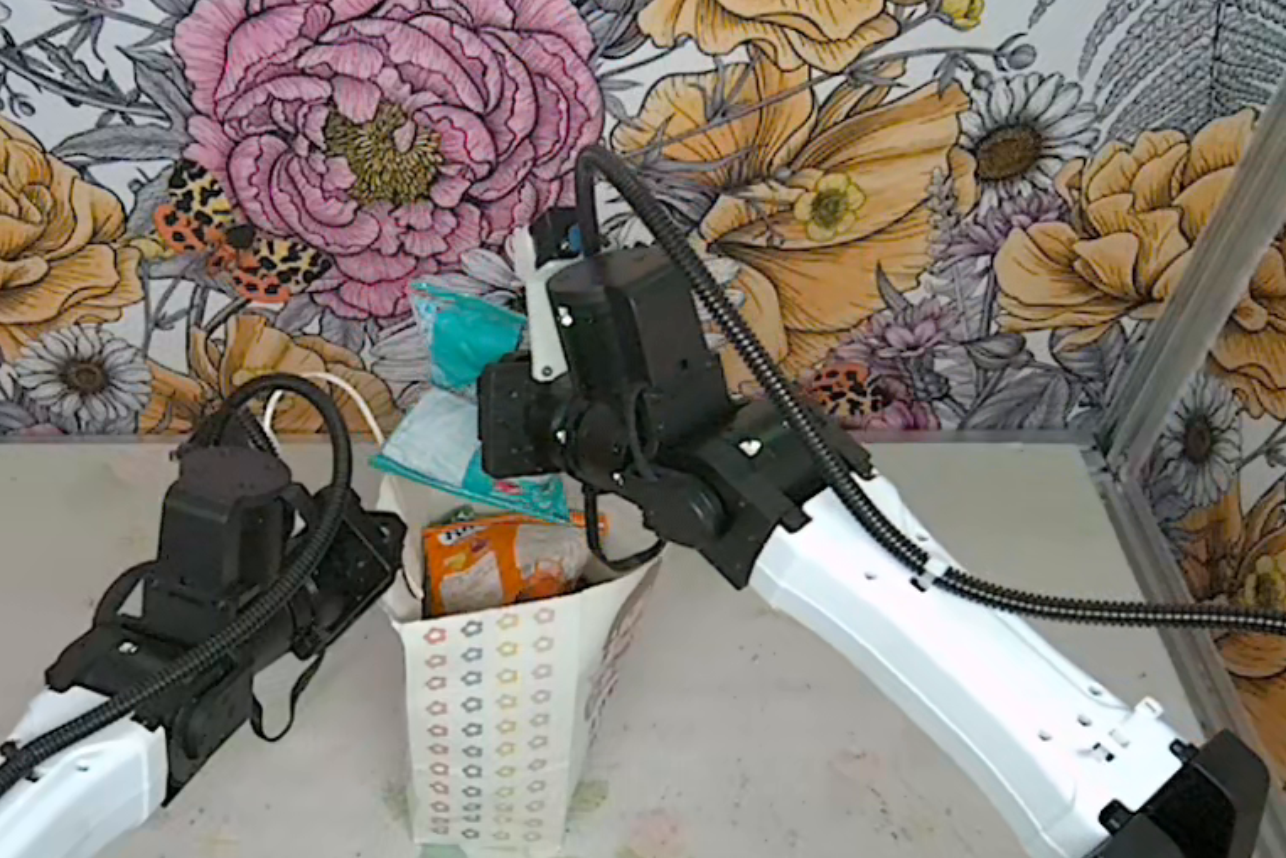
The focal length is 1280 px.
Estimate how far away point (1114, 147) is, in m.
1.041
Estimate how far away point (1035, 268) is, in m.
1.130
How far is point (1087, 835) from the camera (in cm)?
49.5
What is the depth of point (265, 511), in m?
0.642
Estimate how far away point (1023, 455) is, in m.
1.239
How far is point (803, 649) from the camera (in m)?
1.101
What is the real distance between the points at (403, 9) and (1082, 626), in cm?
67.9
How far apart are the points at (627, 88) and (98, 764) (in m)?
0.697
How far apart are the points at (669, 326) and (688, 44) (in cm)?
47.5
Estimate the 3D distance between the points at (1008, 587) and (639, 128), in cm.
61.9
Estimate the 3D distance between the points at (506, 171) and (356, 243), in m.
0.147
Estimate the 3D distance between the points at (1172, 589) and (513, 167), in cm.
72.2
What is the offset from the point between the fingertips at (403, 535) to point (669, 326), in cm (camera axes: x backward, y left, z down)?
24.4, -13.6, -9.3
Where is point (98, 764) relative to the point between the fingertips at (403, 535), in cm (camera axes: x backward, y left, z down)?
28.5, 11.8, 10.5
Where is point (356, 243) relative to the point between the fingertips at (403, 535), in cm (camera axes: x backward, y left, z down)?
-26.4, 5.4, -25.7
